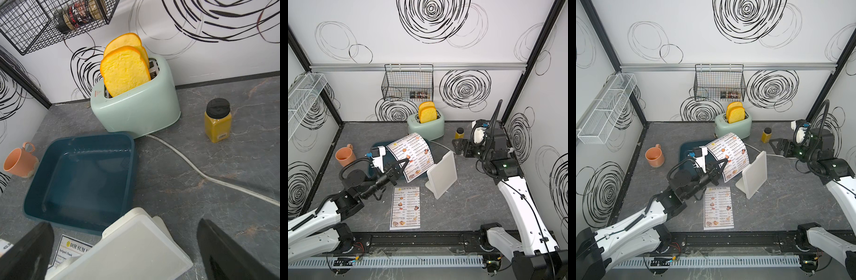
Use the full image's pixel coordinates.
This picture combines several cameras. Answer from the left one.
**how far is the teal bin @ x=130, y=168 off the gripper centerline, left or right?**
Just about 1.1 cm right.

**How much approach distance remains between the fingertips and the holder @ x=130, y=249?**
About 6.6 cm, forward only.

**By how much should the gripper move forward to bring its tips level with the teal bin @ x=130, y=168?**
I'd say 25.2 cm.

